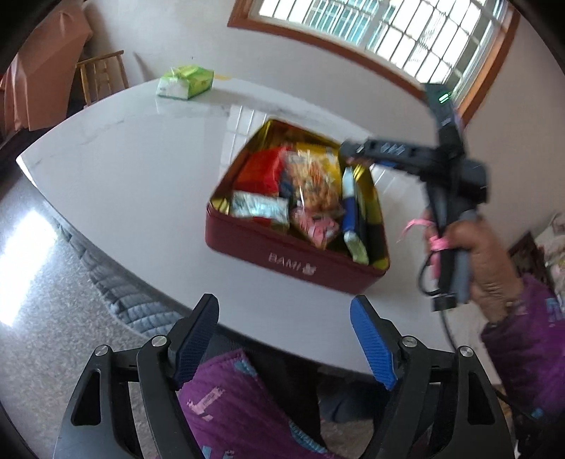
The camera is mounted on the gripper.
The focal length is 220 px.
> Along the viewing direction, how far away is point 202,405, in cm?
14.9 cm
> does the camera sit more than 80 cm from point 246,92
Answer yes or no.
no
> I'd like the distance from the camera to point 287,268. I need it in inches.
7.7 in
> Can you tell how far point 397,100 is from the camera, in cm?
90.3 cm
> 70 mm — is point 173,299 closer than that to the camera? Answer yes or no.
no
